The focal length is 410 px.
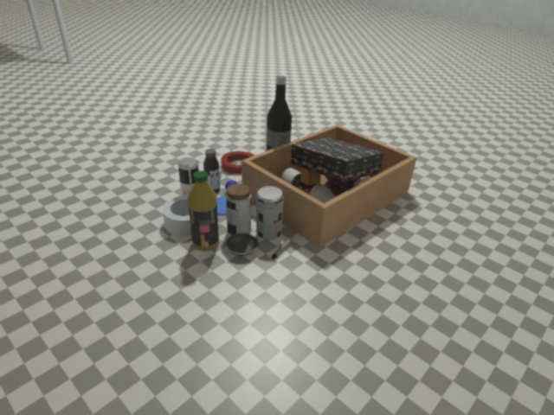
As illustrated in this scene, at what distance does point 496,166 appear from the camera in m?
1.40

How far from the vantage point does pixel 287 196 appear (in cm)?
102.6

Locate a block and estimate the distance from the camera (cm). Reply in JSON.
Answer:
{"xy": [310, 177], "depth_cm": 110.9}

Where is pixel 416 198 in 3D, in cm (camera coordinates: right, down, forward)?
(41.5, -2.7, 121.5)

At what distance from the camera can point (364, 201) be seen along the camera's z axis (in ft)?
3.50

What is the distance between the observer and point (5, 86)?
1.88m

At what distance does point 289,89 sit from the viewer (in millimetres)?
1991

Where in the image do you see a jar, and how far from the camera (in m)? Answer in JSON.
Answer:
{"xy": [238, 208], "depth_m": 0.980}

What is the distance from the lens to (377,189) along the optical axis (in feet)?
3.57

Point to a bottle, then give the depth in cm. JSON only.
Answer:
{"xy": [279, 118], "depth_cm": 118.5}

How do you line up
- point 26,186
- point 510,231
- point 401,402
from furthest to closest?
1. point 26,186
2. point 510,231
3. point 401,402

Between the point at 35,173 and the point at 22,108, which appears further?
the point at 22,108

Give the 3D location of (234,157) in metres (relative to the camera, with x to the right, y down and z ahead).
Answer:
(-0.142, -0.166, 1.362)

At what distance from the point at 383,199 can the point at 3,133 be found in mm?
1341

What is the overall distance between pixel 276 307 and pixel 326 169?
1.281 feet

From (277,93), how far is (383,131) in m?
0.61

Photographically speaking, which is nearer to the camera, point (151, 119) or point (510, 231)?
point (510, 231)

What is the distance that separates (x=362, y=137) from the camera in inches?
50.16

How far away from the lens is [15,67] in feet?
6.92

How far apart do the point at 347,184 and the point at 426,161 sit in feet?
1.29

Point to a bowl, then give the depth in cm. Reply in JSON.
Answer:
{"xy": [241, 244], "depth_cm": 100.4}
